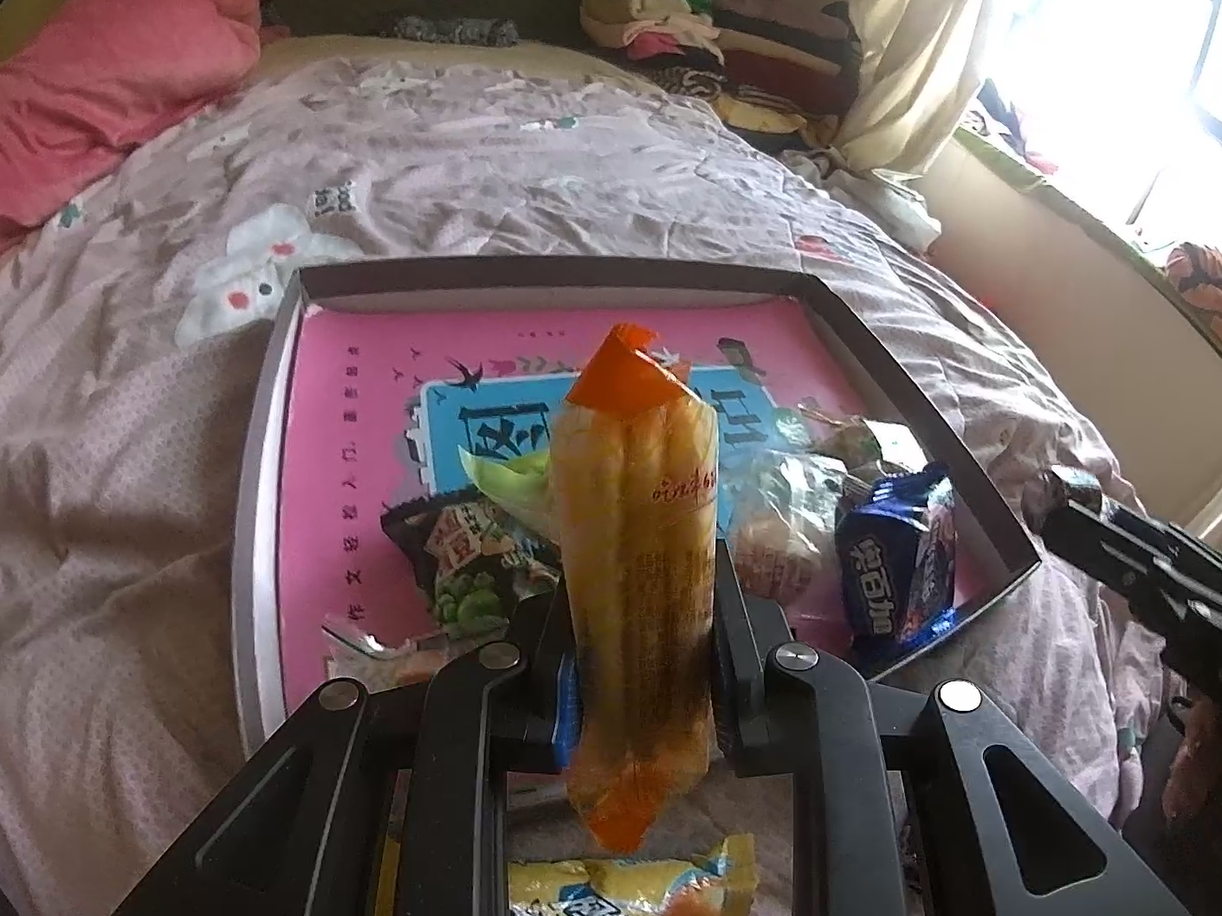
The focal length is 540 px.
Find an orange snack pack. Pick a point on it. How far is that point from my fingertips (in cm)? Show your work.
Where the fingertips would meet: pixel (653, 555), depth ≈ 13.1 cm
Orange snack pack: pixel (636, 560), depth ≈ 8.2 cm
Forward = object depth − fingertip depth = 8.2 − 13.1 = -4.9 cm
Right of the fingertips ≈ -0.3 cm
Down from the fingertips ≈ -1.2 cm
Distance = √(forward² + right² + down²) = √((-4.9)² + (-0.3)² + (-1.2)²) = 5.1 cm
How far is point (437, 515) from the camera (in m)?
0.150
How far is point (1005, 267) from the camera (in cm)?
140.3
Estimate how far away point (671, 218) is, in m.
0.434
